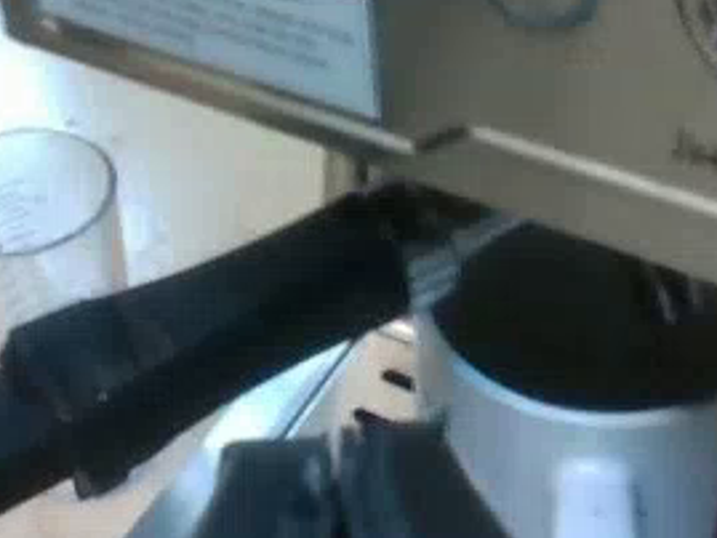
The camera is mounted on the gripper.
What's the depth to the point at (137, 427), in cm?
That's 28.3 centimeters.
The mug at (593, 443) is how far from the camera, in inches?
I'd say 13.1 inches.
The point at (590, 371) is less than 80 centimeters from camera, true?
yes
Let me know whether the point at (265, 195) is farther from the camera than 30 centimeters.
yes
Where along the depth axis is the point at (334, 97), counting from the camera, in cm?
The point at (334, 97) sits about 26.6 centimeters away.
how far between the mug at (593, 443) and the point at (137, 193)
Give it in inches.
It's about 12.2 inches.
